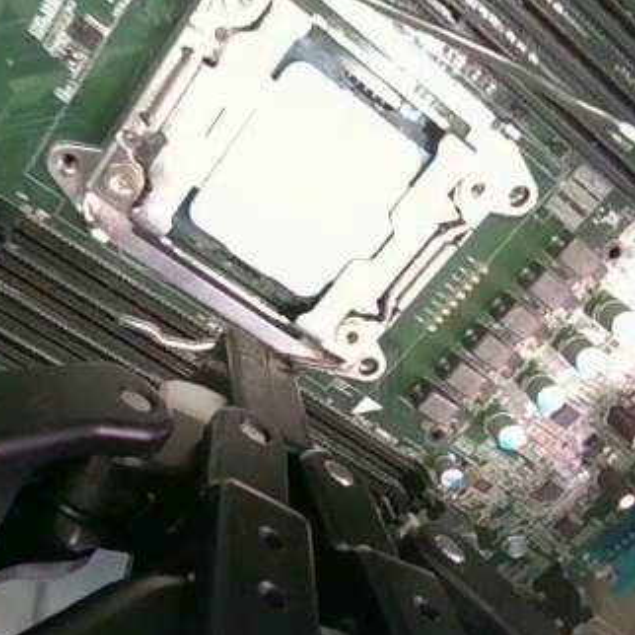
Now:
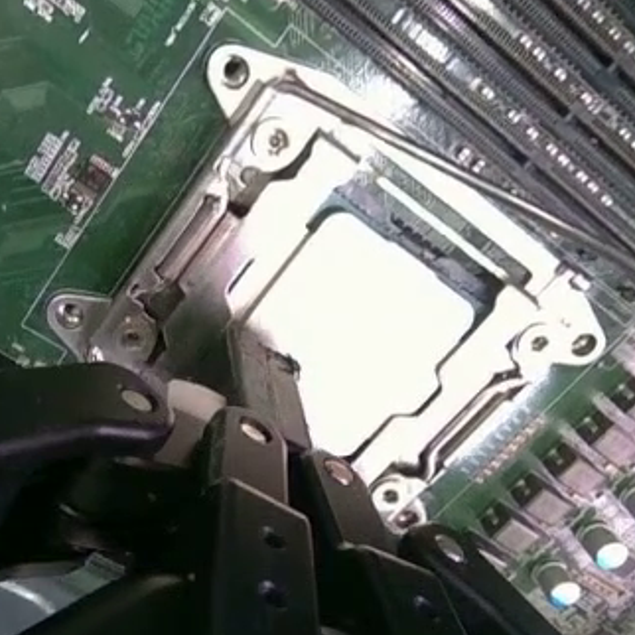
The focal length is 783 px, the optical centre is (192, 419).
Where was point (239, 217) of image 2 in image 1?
[212, 68]
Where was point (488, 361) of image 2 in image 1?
[434, 209]
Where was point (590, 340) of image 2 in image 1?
[525, 192]
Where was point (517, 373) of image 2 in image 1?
[461, 221]
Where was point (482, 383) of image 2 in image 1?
[430, 231]
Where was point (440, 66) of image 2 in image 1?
out of view
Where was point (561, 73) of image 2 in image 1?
out of view
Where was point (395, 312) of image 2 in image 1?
[350, 157]
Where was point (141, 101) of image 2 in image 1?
out of view
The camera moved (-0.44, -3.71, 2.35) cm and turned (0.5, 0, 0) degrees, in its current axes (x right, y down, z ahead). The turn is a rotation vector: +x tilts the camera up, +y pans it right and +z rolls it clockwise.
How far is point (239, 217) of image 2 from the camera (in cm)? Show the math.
Match in image 1: (212, 68)
Lens distortion: small
Corrected for the turn = (212, 68) rotated by (-0.5, 0, 0) degrees = (212, 76)
Shift in y = 76 − 217 = -141 px
Pixels from centre = 76 − 419 = -343 px
Depth = (focal length × move down − pixels from centre × move ahead) ÷ shift = (783 × (-3.71) − (-343) × 2.35) ÷ (-141) = (-2904.93 − (-806.05)) ÷ (-141) = -2098.88 ÷ (-141) = 14.9 cm
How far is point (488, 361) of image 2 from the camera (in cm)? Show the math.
Match in image 1: (434, 209)
Lens distortion: small
Corrected for the turn = (434, 209) rotated by (-0.5, 0, 0) degrees = (433, 216)
Shift in y = 216 − 361 = -145 px
Pixels from centre = 216 − 419 = -203 px
Depth = (focal length × move down − pixels from centre × move ahead) ÷ shift = (783 × (-3.71) − (-203) × 2.35) ÷ (-145) = (-2904.93 − (-477.05)) ÷ (-145) = -2427.88 ÷ (-145) = 16.7 cm
